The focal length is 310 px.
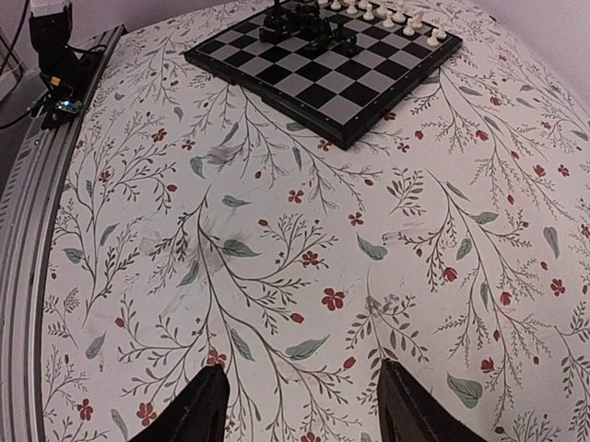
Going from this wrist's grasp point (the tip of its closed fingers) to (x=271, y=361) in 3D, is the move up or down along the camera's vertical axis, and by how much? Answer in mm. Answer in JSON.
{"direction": "down", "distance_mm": 47}

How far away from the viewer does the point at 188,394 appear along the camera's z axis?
0.240 feet

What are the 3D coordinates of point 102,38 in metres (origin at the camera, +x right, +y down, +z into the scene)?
(-0.414, -0.387, 0.507)

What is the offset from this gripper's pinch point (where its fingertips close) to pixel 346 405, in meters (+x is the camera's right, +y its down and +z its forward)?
(0.032, 0.074, 0.091)

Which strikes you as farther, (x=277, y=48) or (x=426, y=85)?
(x=277, y=48)

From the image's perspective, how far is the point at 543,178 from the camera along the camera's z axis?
25.5cm

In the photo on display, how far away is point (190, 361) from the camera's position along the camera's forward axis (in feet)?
0.678

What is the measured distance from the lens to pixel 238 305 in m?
0.226

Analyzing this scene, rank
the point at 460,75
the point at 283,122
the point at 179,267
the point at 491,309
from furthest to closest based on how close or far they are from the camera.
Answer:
the point at 460,75
the point at 283,122
the point at 179,267
the point at 491,309

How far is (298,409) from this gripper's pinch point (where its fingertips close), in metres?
0.120

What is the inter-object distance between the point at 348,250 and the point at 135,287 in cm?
17.9

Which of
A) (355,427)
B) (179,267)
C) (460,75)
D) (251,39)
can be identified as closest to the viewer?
(355,427)

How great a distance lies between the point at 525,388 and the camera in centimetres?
17.0

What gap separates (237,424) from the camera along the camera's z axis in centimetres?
18.3

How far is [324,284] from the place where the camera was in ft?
0.748

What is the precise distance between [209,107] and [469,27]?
0.441 metres

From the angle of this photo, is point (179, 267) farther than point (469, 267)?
Yes

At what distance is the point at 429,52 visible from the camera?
1.104 feet

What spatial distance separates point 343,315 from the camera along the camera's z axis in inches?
8.49

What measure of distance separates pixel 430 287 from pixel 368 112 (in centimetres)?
17.2

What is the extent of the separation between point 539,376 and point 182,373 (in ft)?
0.900

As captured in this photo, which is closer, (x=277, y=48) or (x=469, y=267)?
(x=469, y=267)

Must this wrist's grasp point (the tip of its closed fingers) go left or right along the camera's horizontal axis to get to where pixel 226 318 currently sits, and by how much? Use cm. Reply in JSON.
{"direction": "left", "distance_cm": 5.3}

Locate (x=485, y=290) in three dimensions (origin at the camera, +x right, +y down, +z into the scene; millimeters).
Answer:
(148, 56, 212)

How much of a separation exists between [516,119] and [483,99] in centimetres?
4.7

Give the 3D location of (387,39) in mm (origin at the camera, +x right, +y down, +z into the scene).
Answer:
(119, -235, 354)

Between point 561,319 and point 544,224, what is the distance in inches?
3.58
